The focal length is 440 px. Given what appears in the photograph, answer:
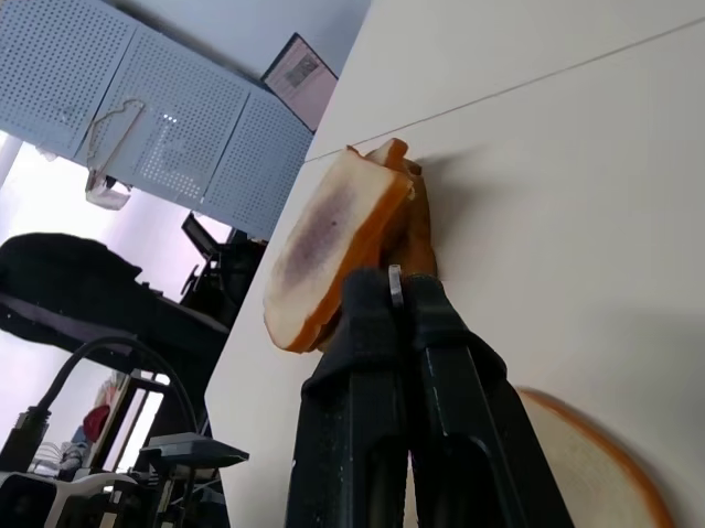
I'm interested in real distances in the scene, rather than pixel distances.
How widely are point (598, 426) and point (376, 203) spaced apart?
0.149 metres

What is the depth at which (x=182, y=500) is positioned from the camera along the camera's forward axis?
0.275 m

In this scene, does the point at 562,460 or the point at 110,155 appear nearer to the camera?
the point at 562,460

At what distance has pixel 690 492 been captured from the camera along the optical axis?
121 mm

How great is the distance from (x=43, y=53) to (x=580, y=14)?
4.964 feet

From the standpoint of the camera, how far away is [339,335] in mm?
74

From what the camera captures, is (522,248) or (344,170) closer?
(522,248)

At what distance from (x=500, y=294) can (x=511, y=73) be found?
0.157 m

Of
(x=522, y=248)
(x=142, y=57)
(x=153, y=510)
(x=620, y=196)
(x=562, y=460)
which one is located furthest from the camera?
(x=142, y=57)

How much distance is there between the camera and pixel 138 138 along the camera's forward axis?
1392mm

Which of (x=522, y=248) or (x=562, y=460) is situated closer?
(x=562, y=460)

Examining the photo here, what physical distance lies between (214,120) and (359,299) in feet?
5.115

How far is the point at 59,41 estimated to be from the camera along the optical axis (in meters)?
1.242

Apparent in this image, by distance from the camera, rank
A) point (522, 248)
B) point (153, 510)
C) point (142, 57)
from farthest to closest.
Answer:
point (142, 57) → point (153, 510) → point (522, 248)

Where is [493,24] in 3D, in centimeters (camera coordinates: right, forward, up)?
(10.7, 32.5, 18.2)

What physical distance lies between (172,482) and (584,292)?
26.0 cm

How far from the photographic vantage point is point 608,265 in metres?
0.168

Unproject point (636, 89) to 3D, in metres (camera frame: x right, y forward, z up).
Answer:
(0.125, 0.189, 0.077)

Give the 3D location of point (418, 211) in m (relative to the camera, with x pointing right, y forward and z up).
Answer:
(0.045, 0.291, 0.036)

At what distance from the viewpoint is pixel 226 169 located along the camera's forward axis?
153.6cm

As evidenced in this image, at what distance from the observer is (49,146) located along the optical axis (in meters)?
1.294

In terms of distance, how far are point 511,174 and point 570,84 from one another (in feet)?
0.179

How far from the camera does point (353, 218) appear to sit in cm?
25.6
